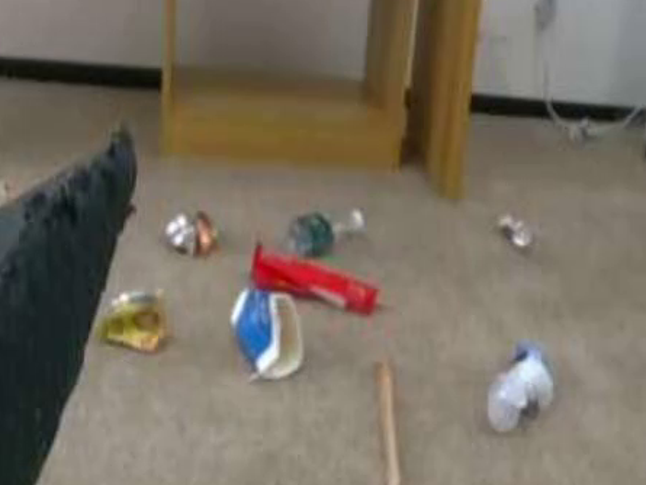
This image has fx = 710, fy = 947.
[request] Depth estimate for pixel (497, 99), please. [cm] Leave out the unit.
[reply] 220.7
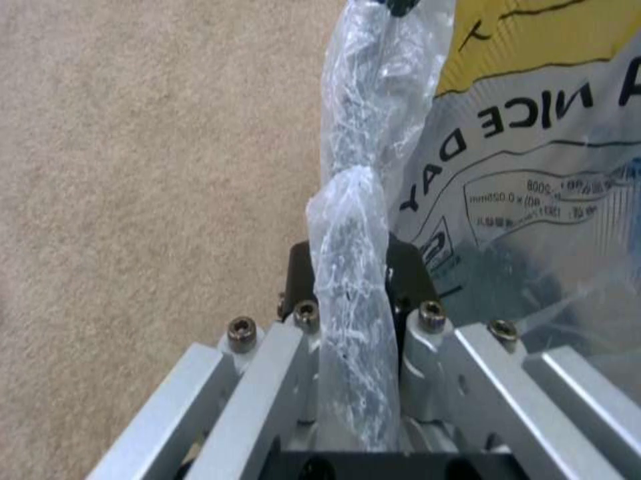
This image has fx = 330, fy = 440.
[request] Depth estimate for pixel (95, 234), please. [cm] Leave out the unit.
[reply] 34.8
